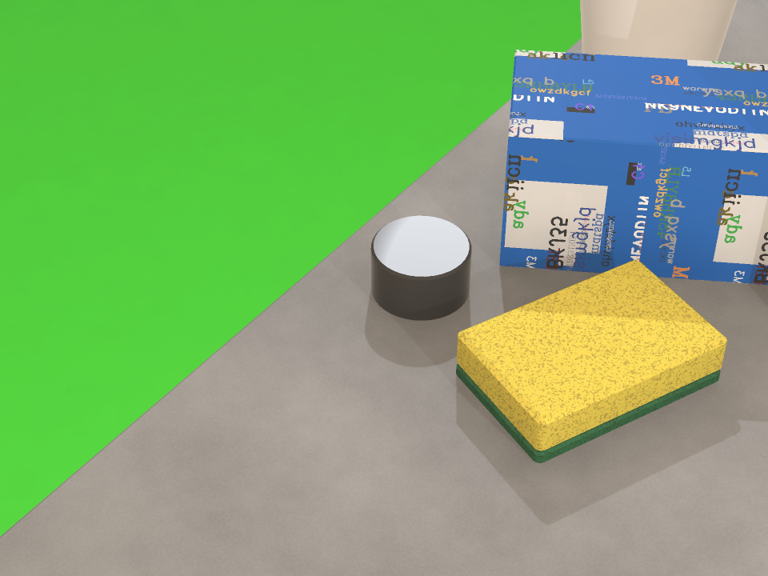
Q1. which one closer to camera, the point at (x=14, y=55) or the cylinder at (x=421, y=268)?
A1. The cylinder at (x=421, y=268)

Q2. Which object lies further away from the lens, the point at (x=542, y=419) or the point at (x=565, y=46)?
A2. The point at (x=565, y=46)

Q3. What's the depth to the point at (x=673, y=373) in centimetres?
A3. 57.8 cm

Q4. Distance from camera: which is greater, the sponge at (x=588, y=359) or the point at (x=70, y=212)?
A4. The point at (x=70, y=212)

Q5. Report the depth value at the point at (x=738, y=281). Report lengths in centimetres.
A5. 64.6 cm

